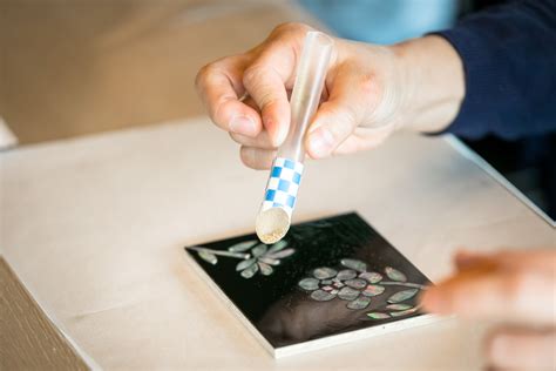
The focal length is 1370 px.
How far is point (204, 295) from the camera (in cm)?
79.0
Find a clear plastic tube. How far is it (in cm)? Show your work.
Pixel: (293, 140)
Endpoints: (268, 241), (321, 34)
Size in the image = √((321 − 268)² + (241 − 34)²) = 214 px
Real size ≈ 12.0 cm
Depth = focal length × real size / size in the image = 1370 × 12.0 / 214 = 76.8 cm
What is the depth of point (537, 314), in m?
0.613
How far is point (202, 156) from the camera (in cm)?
94.4
